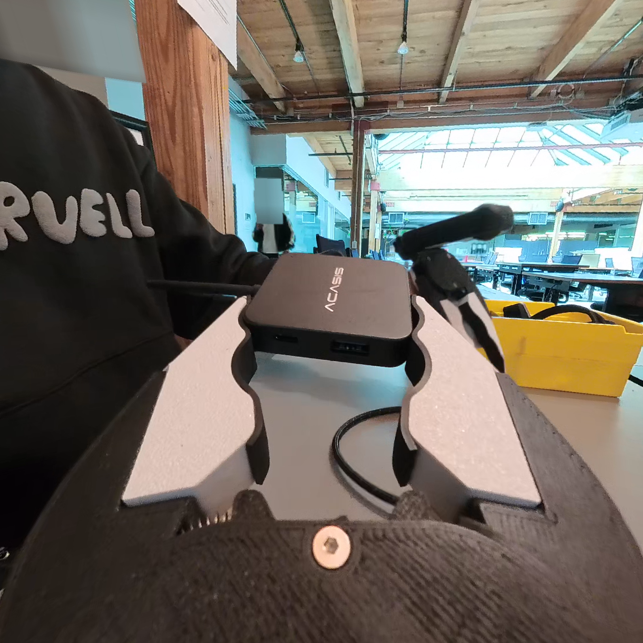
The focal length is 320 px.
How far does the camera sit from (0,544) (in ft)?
0.827

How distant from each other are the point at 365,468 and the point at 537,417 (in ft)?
0.743

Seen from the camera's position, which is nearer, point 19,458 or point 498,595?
point 498,595

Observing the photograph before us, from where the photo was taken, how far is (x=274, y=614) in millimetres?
42

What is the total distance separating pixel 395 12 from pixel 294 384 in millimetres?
4551

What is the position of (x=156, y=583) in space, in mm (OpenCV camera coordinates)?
(-23, 38, 46)

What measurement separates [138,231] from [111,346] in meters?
0.149

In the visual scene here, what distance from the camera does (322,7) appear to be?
11.142 ft

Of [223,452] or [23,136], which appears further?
[23,136]

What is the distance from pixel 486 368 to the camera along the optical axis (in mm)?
89

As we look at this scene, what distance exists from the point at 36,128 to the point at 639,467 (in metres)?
0.627

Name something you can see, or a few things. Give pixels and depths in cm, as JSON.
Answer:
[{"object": "black sweatshirt", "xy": [42, 274], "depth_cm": 29.1}, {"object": "black switch box", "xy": [321, 295], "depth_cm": 12.5}, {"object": "yellow bin", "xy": [560, 360], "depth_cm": 42.9}]

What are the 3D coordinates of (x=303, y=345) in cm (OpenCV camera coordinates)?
(-0.6, 0.9, 11.3)

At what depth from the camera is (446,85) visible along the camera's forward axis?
4258mm

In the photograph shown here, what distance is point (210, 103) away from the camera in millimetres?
908

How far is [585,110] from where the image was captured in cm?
430.7

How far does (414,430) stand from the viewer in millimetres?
72

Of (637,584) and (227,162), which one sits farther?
(227,162)
